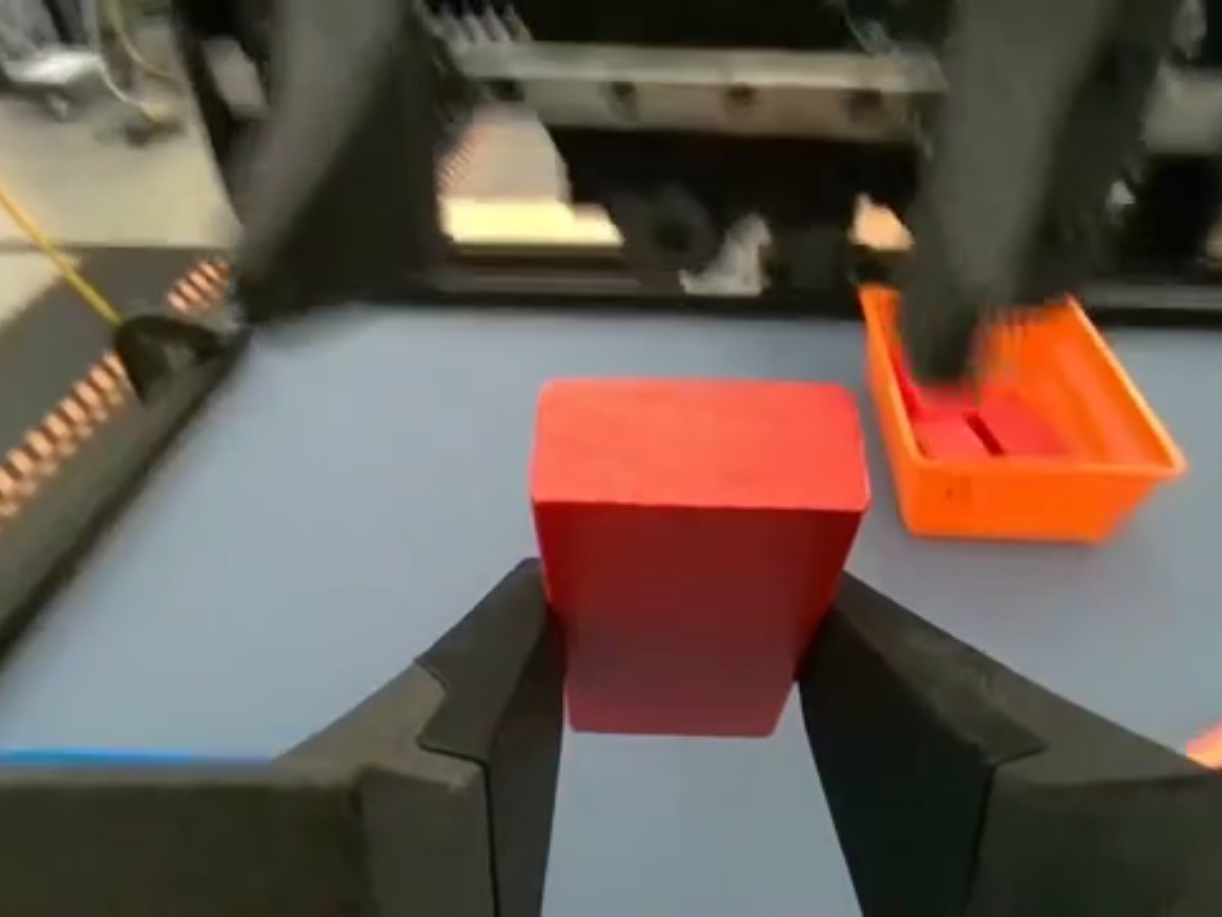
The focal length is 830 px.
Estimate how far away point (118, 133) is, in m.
3.601
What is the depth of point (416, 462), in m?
0.447
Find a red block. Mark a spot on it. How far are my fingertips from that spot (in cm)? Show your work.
Where the fingertips would meet: pixel (679, 611), depth ≈ 11.0 cm
Red block: pixel (701, 475), depth ≈ 8.1 cm
Ahead = object depth - fingertip depth = 8.1 - 11.0 = -2.9 cm
Right of the fingertips ≈ 0.0 cm
Down from the fingertips ≈ -1.8 cm
Total distance = √(ahead² + right² + down²) = √((-2.9)² + 0.0² + (-1.8)²) = 3.4 cm
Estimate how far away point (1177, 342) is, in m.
0.512
